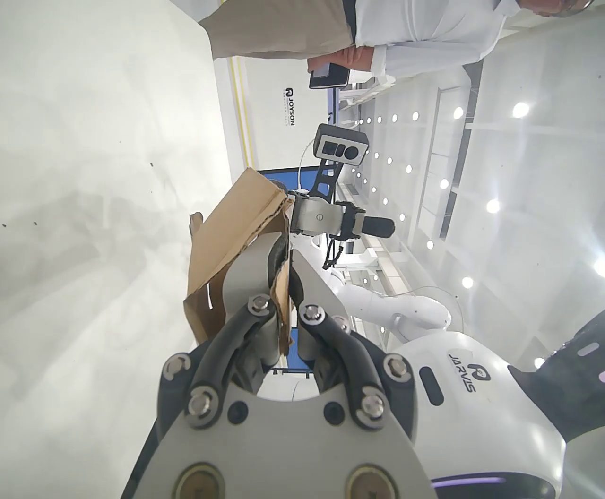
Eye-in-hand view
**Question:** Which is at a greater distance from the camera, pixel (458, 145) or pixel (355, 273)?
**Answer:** pixel (355, 273)

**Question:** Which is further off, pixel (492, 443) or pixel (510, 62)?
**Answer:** pixel (510, 62)

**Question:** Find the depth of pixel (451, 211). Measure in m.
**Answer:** approx. 5.13 m

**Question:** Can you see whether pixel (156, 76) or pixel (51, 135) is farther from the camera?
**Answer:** pixel (156, 76)

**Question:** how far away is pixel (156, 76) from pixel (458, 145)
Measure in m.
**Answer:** approx. 6.08 m

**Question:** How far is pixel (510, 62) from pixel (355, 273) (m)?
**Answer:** approx. 5.37 m

